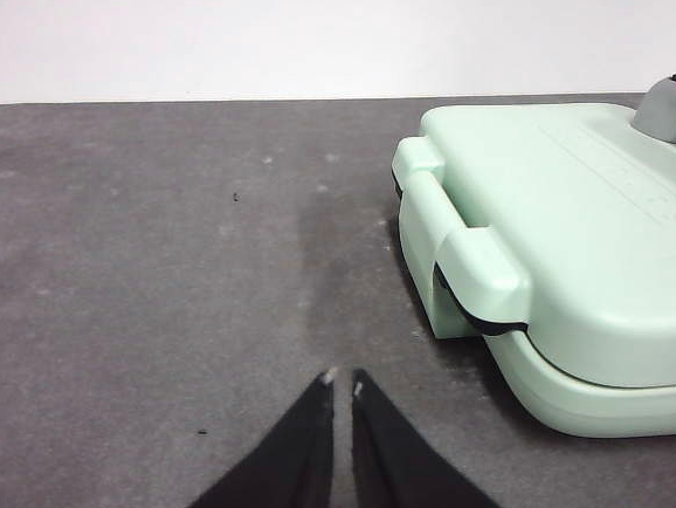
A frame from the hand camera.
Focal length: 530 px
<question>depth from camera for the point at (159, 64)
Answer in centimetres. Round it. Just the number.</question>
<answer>66</answer>
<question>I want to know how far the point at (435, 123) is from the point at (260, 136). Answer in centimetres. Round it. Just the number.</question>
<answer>27</answer>
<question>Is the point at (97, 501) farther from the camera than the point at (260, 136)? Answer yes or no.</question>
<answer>no</answer>
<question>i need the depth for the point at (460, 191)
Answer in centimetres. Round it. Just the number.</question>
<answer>30</answer>
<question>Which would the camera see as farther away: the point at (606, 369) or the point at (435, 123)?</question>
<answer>point at (435, 123)</answer>
